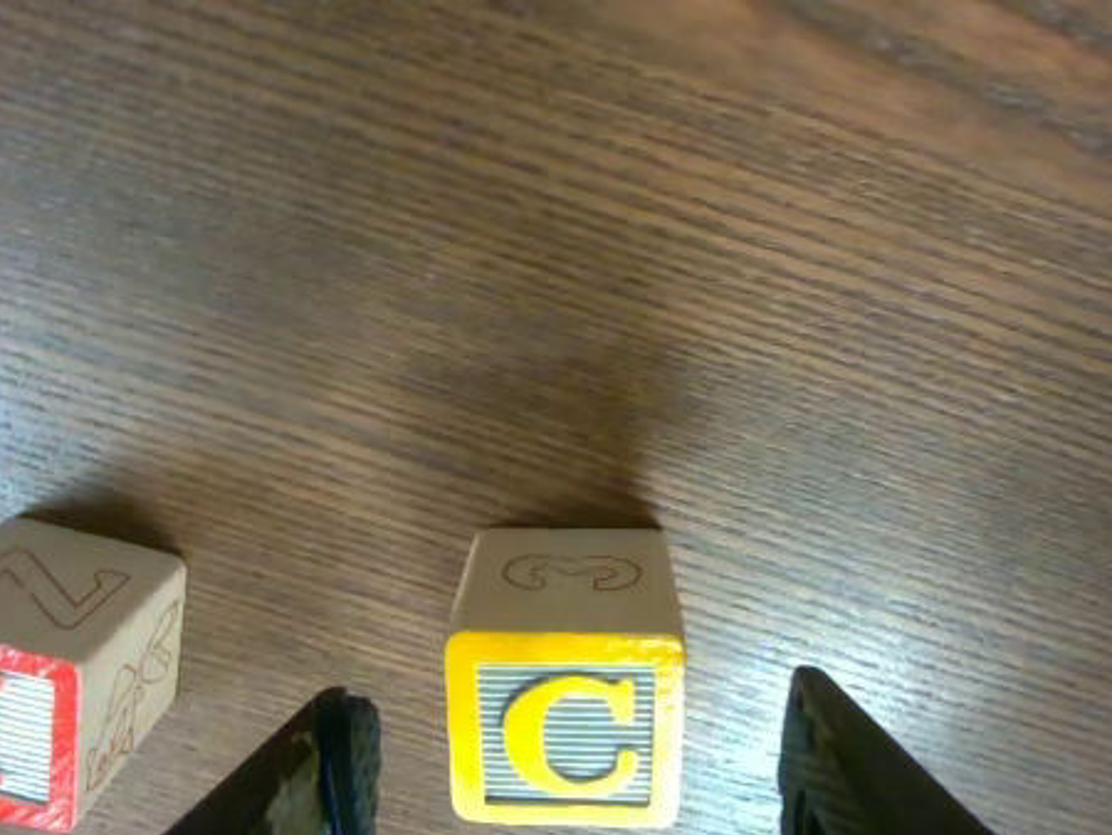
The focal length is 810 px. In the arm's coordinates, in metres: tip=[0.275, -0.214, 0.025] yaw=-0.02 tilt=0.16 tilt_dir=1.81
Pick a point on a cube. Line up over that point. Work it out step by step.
Cube: pixel (18, 646)
Where the gripper would land: (543, 717)
Offset right in the image ≈ -0.069 m
Offset up in the image ≈ 0.005 m
Image right, in the arm's axes = (cos(yaw), sin(yaw)) = (cos(-0.02), sin(-0.02)) = (1.000, -0.020)
Image up, in the arm's axes = (-sin(yaw), cos(yaw)) = (0.020, 1.000)
Move = offset right × image right + offset up × image up = -0.069 × (1.000, -0.020) + 0.005 × (0.020, 1.000) = (-0.069, 0.006) m
New position = tip + move = (0.275, -0.214) + (-0.069, 0.006) = (0.206, -0.208) m
Distance to move = √((-0.069)² + 0.006²) = 0.069 m
Lined up before moving (within 0.02 m)? 0.069 ≥ 0.02, so no
